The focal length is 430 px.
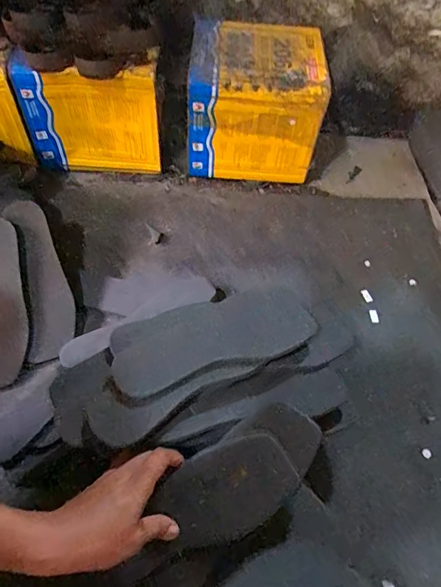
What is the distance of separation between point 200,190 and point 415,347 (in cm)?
50.8

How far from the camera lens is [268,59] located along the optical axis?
80.6 centimetres

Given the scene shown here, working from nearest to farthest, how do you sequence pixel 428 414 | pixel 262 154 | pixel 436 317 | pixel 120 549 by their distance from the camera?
pixel 120 549 < pixel 428 414 < pixel 436 317 < pixel 262 154

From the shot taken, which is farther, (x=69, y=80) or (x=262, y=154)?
(x=262, y=154)

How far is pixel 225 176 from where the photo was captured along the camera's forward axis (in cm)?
93.1

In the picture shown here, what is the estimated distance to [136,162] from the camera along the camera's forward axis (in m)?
0.91

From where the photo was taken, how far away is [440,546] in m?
0.55

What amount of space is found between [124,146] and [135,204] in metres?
0.13

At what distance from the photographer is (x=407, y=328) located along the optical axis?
0.74m

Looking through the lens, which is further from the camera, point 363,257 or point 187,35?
point 187,35

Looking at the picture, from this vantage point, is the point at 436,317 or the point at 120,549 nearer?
the point at 120,549

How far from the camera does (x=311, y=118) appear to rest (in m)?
0.80

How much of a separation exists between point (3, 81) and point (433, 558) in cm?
98.0

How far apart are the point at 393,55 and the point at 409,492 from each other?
883 mm

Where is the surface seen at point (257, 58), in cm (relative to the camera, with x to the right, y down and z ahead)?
(7.0, -44.1, 80.5)

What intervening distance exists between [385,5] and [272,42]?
0.881ft

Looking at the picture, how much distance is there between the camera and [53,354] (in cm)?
66.7

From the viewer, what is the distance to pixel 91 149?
880mm

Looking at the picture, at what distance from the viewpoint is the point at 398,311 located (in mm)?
763

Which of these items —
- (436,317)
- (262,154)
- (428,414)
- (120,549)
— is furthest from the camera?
(262,154)

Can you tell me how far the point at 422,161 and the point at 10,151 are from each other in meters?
0.89

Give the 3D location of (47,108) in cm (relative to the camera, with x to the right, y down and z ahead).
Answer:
(-32.4, -34.8, 80.5)

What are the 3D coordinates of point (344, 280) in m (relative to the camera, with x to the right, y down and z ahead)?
(0.229, -0.025, 0.789)
